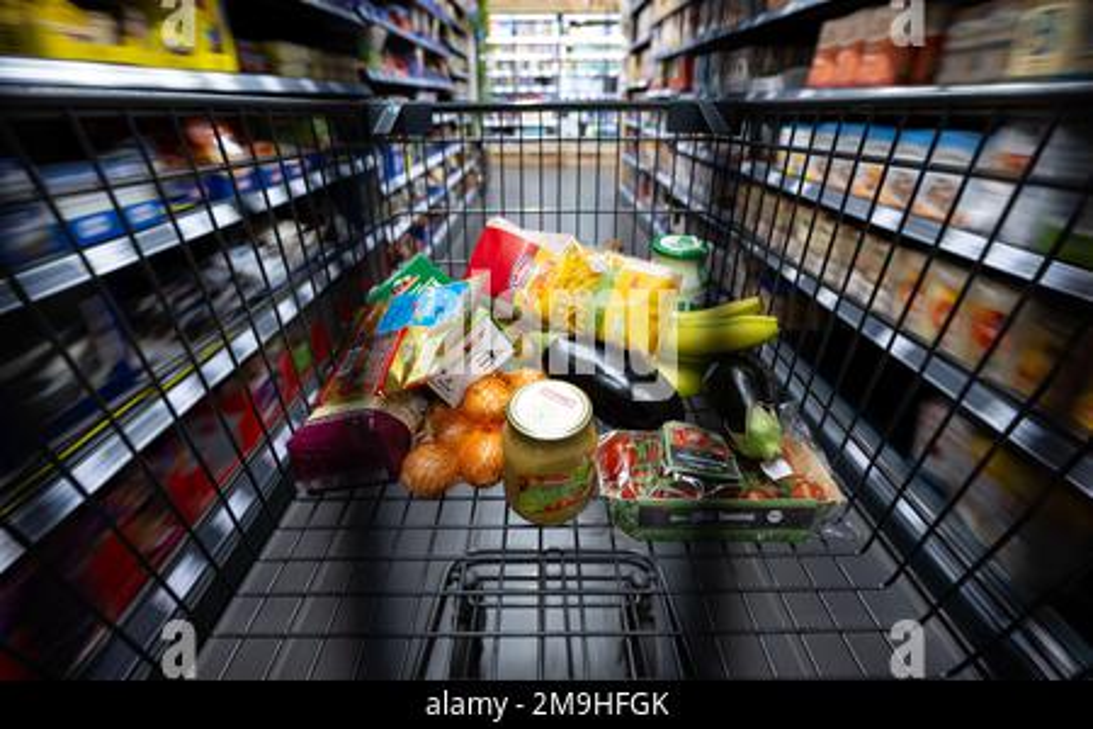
### Estimate the glass jar near 550,453's real width, not how big it looks in the image. Measure in centimetres.
approx. 8.3 cm

### Report the longest visible dimension of the jar lid near 550,409. Measure in centimetres.
approx. 7.7 cm

### How far back from the lens is the bag of pasta near 576,285? Measure in centimetres.
approx. 80.6 cm

### How much length does the bag of pasta near 576,285 have? Measure in centimetres.
approx. 27.3 cm

### Estimate the actual length of the glass jar near 550,453. Measure in centimetres.
approx. 13.2 cm

